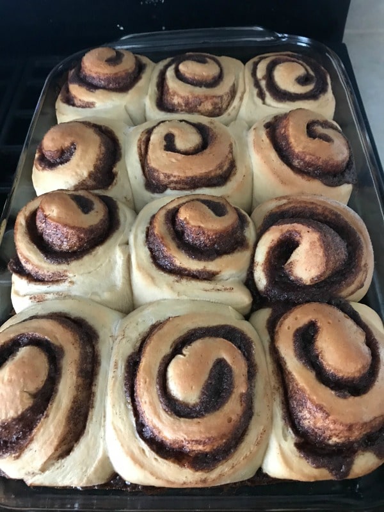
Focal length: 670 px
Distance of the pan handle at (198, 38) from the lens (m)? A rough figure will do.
around 0.51 m
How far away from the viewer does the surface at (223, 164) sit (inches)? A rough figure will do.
around 16 in
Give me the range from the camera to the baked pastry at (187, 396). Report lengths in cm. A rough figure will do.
around 33 cm
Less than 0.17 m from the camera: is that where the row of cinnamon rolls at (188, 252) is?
no
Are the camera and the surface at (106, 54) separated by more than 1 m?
no
